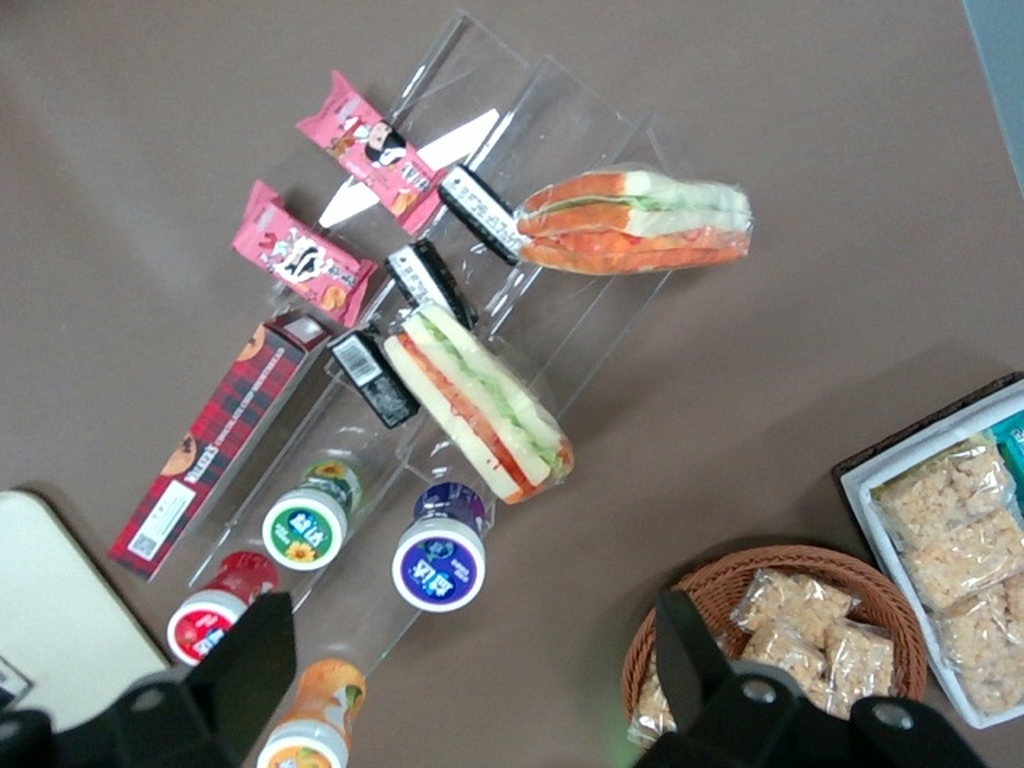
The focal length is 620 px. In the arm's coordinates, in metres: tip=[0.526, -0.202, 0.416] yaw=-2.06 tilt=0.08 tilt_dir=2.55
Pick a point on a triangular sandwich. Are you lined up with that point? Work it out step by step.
Triangular sandwich: pixel (480, 404)
Where the gripper would land: (506, 403)
Offset right in the image ≈ -0.015 m
Offset up in the image ≈ -0.001 m
Image right, in the arm's axes = (cos(yaw), sin(yaw)) = (cos(-2.06), sin(-2.06)) = (-0.470, -0.883)
Image up, in the arm's axes = (-sin(yaw), cos(yaw)) = (0.883, -0.470)
Move = offset right × image right + offset up × image up = -0.015 × (-0.470, -0.883) + (-0.001) × (0.883, -0.470) = (0.006, 0.014) m
New position = tip + move = (0.526, -0.202) + (0.006, 0.014) = (0.532, -0.188) m
Length of the move = √(0.006² + 0.014²) = 0.015 m
Lined up (within 0.02 m)? 0.015 < 0.02, so yes
